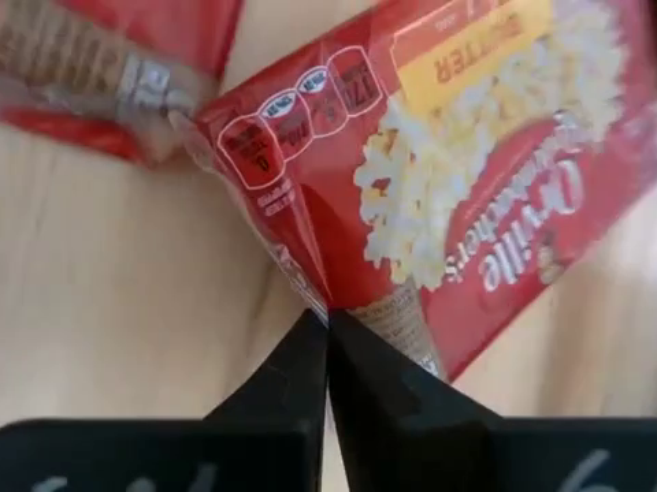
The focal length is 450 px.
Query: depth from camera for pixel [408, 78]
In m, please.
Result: about 0.107 m
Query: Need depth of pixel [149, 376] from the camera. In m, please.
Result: about 0.110 m
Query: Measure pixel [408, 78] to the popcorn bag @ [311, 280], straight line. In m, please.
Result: about 0.053 m
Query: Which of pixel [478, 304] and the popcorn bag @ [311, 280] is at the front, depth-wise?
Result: the popcorn bag @ [311, 280]
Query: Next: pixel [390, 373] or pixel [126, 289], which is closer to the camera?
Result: pixel [390, 373]
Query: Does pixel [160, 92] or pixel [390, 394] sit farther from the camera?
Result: pixel [160, 92]
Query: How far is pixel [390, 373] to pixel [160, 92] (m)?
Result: about 0.072 m
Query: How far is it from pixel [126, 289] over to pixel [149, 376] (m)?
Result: about 0.024 m
